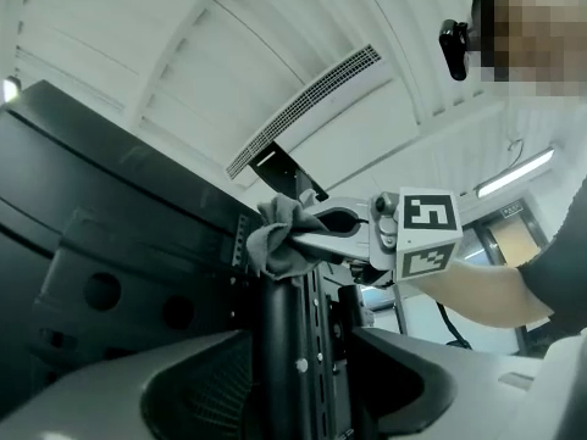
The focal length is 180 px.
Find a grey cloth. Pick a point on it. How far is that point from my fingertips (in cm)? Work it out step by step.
Where the fingertips would meet: at (314, 327), depth ~ 11.0 cm
Grey cloth: at (273, 255), depth ~ 20.9 cm
Ahead = object depth - fingertip depth = 20.9 - 11.0 = 9.9 cm
Right of the fingertips ~ -4.0 cm
Down from the fingertips ~ -3.9 cm
Total distance = sqrt(ahead**2 + right**2 + down**2) = sqrt(9.9**2 + (-4.0)**2 + (-3.9)**2) = 11.4 cm
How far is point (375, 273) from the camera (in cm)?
20.1
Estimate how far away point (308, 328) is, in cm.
27.2
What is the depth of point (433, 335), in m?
2.295
